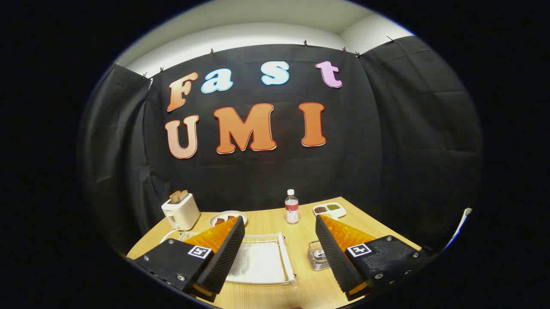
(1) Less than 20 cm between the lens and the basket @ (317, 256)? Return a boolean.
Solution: False
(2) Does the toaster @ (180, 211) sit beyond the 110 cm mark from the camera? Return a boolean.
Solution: False
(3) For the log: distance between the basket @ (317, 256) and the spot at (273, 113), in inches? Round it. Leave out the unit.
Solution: 30
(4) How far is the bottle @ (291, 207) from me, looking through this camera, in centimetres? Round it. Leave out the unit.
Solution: 55
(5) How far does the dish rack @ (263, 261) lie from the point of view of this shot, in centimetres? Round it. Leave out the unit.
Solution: 34
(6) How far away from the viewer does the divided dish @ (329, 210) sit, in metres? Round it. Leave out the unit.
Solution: 0.63
